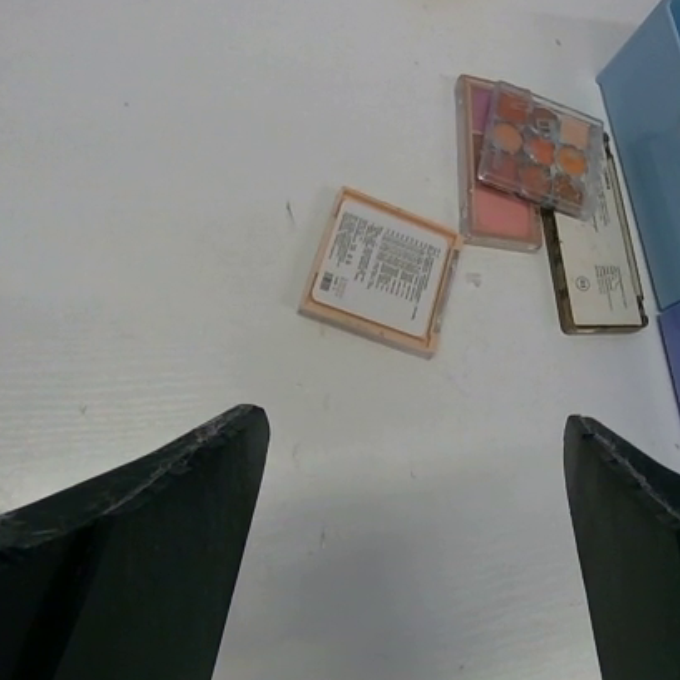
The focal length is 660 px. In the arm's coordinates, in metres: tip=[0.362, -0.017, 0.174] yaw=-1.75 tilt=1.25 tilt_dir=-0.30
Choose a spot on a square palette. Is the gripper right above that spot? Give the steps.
Square palette: pixel (497, 220)
Spot straight below the gripper: (302, 506)
Gap right in the image ≈ 0.092 m
Gap up in the image ≈ 0.158 m
Image right, in the arm's axes = (cos(yaw), sin(yaw)) = (cos(-1.75), sin(-1.75)) = (-0.178, -0.984)
Image up, in the arm's axes = (-sin(yaw), cos(yaw)) = (0.984, -0.178)
Move = gap right · image right + gap up · image up = 0.092 · (-0.178, -0.984) + 0.158 · (0.984, -0.178) = (0.139, -0.119) m
New position = tip + move = (0.362, -0.017) + (0.139, -0.119) = (0.501, -0.136) m
Length of the move = √(0.139² + (-0.119)²) = 0.183 m
Lined up (within 0.02 m)? 0.183 ≥ 0.02, so no
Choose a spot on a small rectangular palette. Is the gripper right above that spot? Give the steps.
Small rectangular palette: pixel (542, 148)
Spot straight below the gripper: (302, 506)
Gap right in the image ≈ 0.116 m
Gap up in the image ≈ 0.204 m
Image right, in the arm's axes = (cos(yaw), sin(yaw)) = (cos(-1.75), sin(-1.75)) = (-0.178, -0.984)
Image up, in the arm's axes = (-sin(yaw), cos(yaw)) = (0.984, -0.178)
Move = gap right · image right + gap up · image up = 0.116 · (-0.178, -0.984) + 0.204 · (0.984, -0.178) = (0.180, -0.150) m
New position = tip + move = (0.362, -0.017) + (0.180, -0.150) = (0.542, -0.167) m
Length of the move = √(0.180² + (-0.150)²) = 0.234 m
Lined up (within 0.02 m)? 0.234 ≥ 0.02, so no
